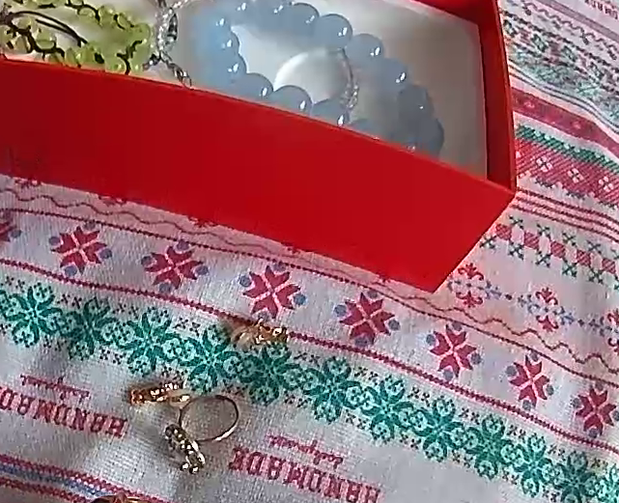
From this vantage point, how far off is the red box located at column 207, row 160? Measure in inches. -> 6.3 in.
